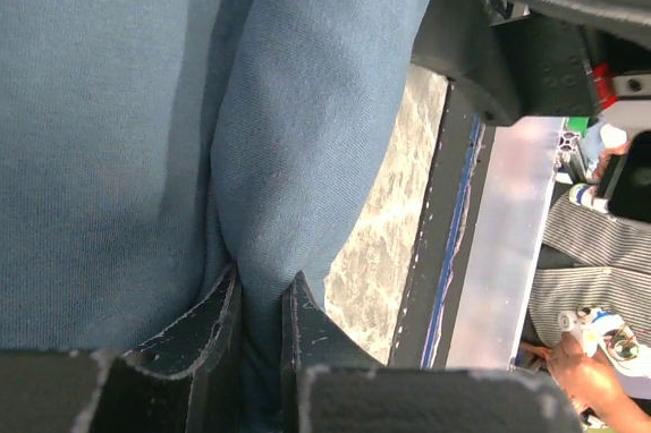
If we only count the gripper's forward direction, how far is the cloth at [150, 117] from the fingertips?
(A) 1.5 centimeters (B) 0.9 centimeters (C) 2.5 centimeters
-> (C) 2.5 centimeters
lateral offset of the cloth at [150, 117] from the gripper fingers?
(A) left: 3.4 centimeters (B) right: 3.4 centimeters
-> (A) left: 3.4 centimeters
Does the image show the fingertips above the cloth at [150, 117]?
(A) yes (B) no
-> (B) no
